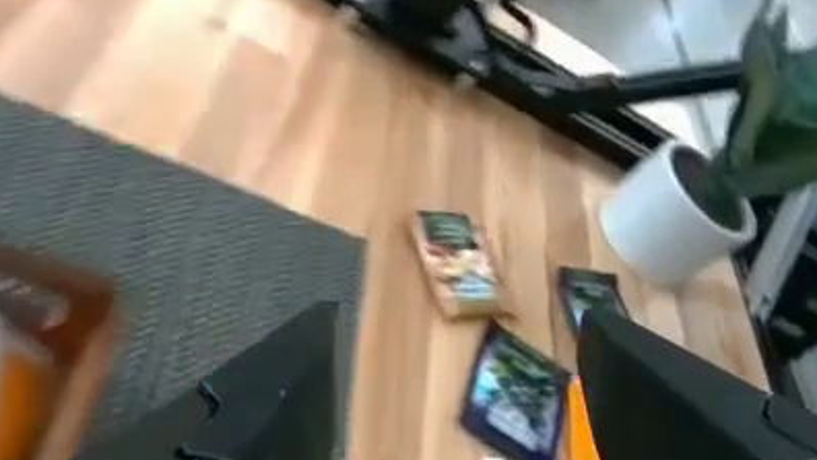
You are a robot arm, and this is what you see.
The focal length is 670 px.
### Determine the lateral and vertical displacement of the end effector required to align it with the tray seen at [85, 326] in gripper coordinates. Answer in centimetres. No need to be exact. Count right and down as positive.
(-13, +6)

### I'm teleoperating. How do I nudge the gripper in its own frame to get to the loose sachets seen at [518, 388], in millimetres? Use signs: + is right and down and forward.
(+49, +165, +234)

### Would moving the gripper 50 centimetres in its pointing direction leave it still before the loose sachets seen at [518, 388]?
No

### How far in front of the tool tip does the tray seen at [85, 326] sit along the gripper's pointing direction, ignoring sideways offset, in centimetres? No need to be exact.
11

